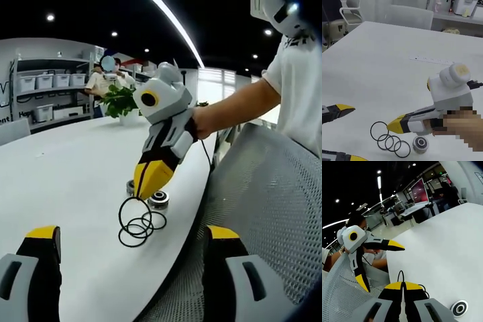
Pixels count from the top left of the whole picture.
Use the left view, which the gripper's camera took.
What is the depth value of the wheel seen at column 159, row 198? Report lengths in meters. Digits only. 0.26
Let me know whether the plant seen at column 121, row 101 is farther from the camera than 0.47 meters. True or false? True.
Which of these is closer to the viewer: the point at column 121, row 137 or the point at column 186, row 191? point at column 186, row 191
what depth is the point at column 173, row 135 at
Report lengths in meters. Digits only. 0.17
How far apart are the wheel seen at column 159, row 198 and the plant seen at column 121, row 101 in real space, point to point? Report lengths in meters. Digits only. 0.80
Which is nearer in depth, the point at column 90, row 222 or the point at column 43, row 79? point at column 90, row 222
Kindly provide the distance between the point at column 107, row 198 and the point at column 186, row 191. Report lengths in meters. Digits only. 0.18
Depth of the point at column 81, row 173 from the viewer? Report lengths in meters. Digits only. 0.34
